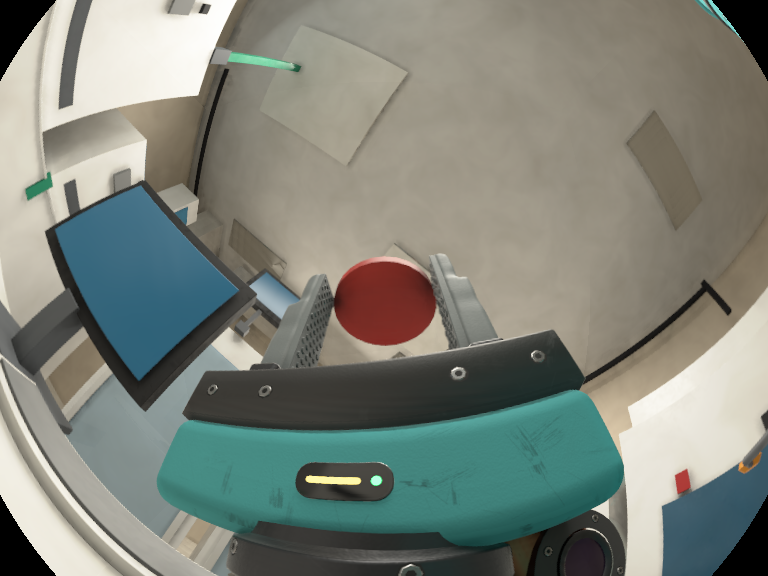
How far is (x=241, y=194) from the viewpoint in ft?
8.19

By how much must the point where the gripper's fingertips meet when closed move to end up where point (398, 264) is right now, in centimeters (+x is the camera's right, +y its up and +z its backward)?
(1.0, 0.7, 1.1)

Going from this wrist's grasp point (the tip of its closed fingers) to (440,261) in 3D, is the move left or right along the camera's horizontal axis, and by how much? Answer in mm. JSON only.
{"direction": "right", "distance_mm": 32}

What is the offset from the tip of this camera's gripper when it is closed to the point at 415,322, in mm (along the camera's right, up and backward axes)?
(22, -26, -5)

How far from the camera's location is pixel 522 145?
57.71 inches

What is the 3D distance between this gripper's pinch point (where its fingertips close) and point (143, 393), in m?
0.44

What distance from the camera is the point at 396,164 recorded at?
6.096 feet

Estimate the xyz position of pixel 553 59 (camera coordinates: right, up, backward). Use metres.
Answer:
(1.148, 1.547, -1.024)

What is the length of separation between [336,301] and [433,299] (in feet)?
0.19

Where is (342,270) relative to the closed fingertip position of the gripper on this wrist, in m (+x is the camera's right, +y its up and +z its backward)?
(-0.408, 0.168, -2.421)

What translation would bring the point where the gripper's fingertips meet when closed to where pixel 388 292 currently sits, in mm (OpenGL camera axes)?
(5, -8, 6)

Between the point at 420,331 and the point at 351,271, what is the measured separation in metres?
0.06

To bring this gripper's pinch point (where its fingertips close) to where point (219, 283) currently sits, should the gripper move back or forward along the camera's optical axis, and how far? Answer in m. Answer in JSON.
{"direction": "forward", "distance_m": 0.319}

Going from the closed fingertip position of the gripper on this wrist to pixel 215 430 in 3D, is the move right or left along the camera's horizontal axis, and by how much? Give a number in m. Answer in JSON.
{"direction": "left", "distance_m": 0.041}

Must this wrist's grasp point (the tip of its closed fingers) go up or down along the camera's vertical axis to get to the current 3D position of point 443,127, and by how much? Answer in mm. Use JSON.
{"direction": "up", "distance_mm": 1134}

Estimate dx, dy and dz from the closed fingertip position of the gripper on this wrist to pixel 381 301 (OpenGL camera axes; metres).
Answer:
(0.001, -0.013, 0.003)

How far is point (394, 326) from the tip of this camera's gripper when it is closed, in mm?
31

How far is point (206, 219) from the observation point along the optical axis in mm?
2713

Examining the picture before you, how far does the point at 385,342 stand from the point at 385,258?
0.187ft

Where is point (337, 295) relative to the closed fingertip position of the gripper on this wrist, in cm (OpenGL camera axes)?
(-2.4, -1.0, 0.1)
